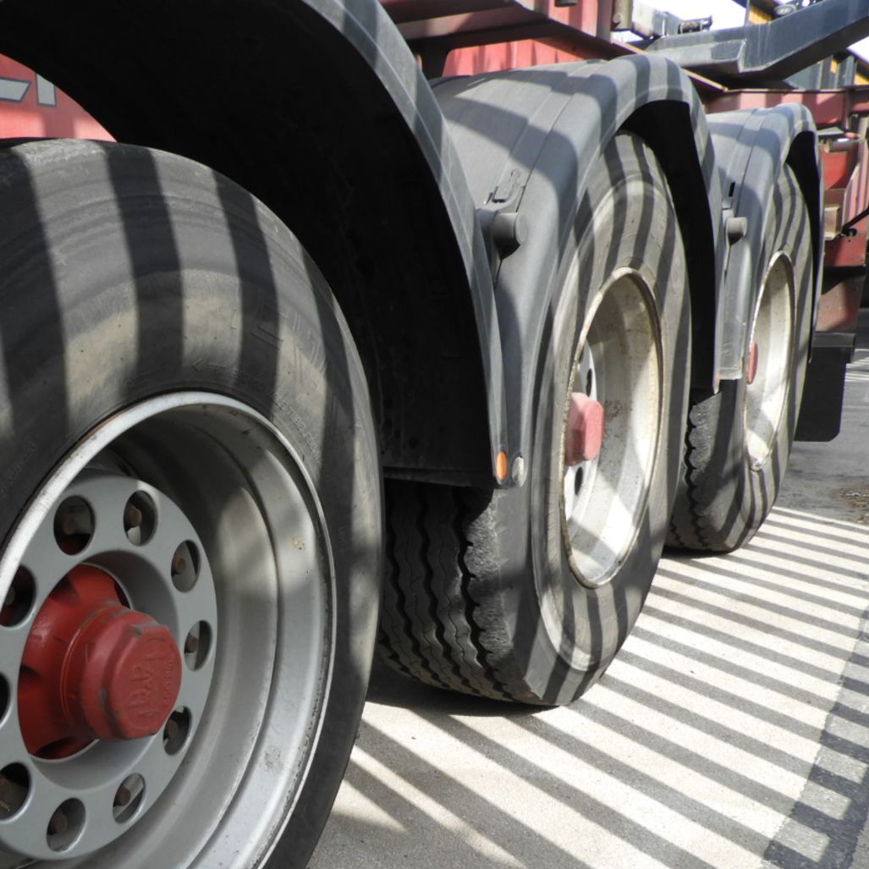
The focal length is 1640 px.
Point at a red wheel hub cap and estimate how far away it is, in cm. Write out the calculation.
Location: (95, 670)
Endpoints: (68, 756), (115, 582)
Size in pixels = √((115 − 68)² + (756 − 582)²) = 180 px
Physical size ≈ 18.9 cm
Depth = focal length × physical size ÷ size in pixels = 1640 × 18.9 ÷ 180 = 172.2 cm
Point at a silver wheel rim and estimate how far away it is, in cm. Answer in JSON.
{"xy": [220, 725], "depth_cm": 199.5}
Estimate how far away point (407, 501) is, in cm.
241.8
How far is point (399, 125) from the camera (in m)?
1.878
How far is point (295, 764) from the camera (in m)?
1.971
